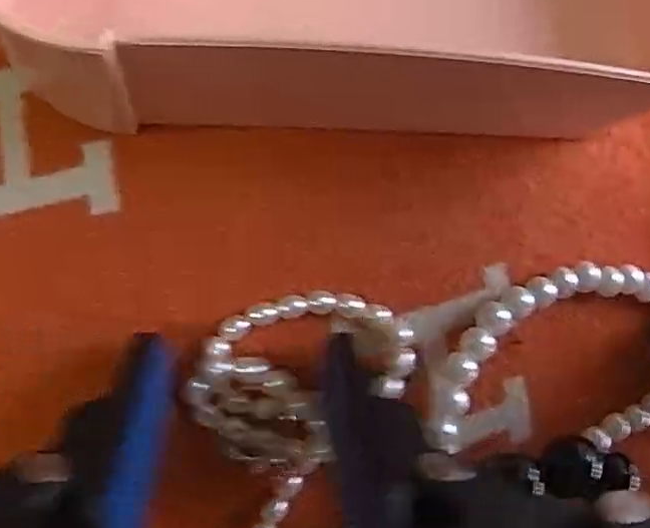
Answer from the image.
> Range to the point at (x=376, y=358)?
Depth: 12.9 cm.
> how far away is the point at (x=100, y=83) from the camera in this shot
I'd estimate 9.3 cm.
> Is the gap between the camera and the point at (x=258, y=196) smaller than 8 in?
Yes
